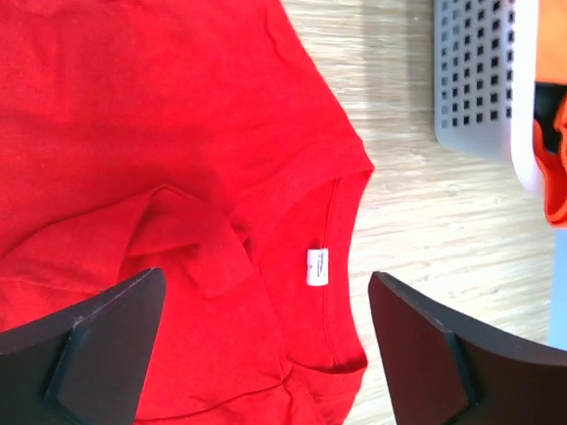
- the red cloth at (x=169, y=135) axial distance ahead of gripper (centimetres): 11.7
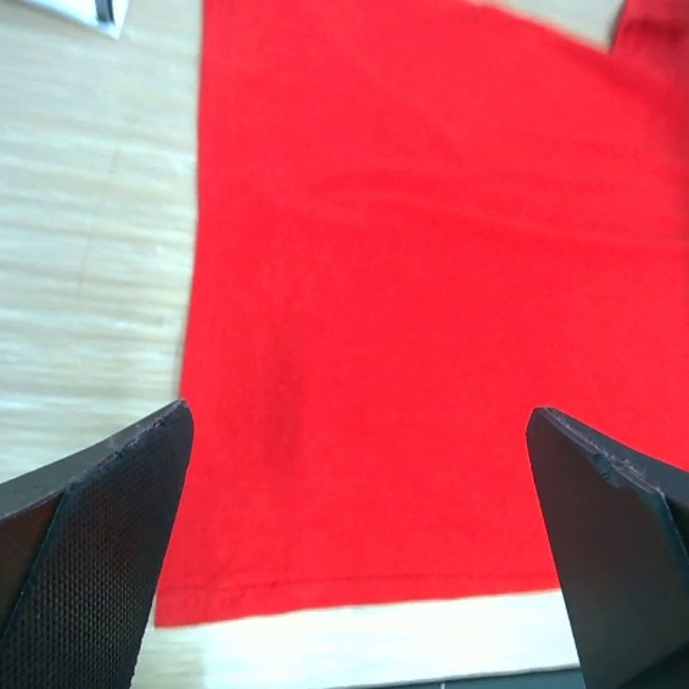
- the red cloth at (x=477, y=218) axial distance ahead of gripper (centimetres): 26.9
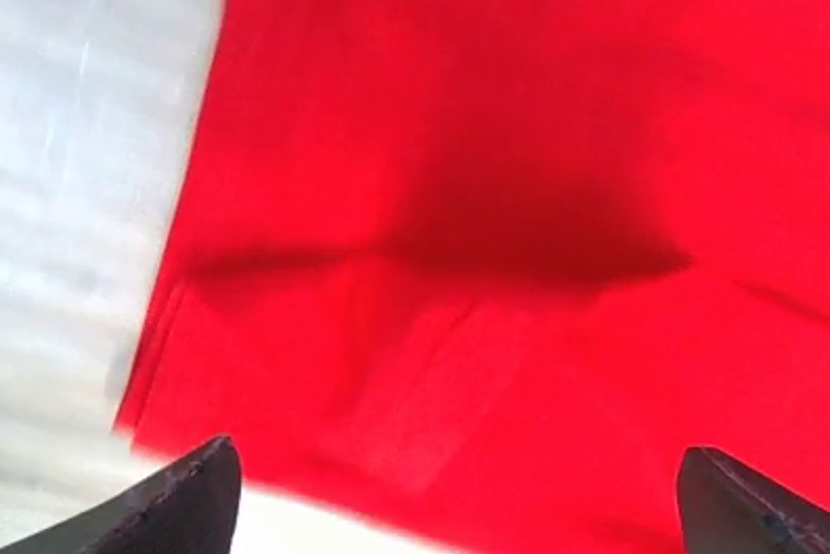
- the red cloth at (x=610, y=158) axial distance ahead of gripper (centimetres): 9.5
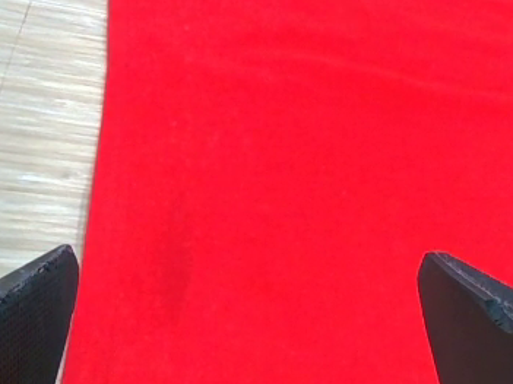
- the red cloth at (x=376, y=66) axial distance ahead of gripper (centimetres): 26.9
